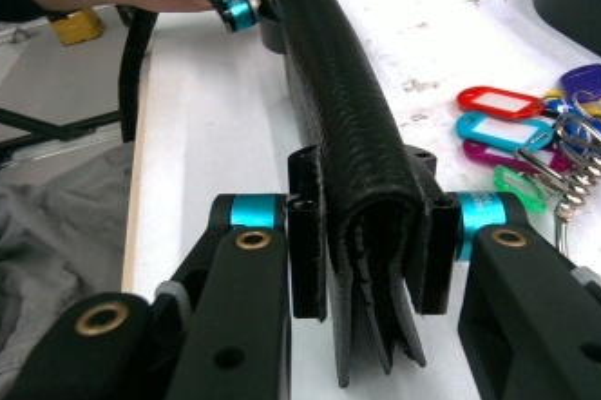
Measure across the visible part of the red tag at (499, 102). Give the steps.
Real size ~ 4.4 cm
Endpoints: (459, 95), (542, 111)
Apparent size = sqrt((542 - 459)**2 + (111 - 95)**2) = 85 px
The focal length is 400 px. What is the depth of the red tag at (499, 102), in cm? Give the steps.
Distance from the camera = focal length * real size / apparent size = 400 * 4.4 / 85 = 20.7 cm
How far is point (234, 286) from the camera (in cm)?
6.1
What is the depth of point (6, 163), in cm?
147.5
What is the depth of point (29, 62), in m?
2.018
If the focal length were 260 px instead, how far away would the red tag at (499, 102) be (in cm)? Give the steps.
Distance from the camera = focal length * real size / apparent size = 260 * 4.4 / 85 = 13.5 cm
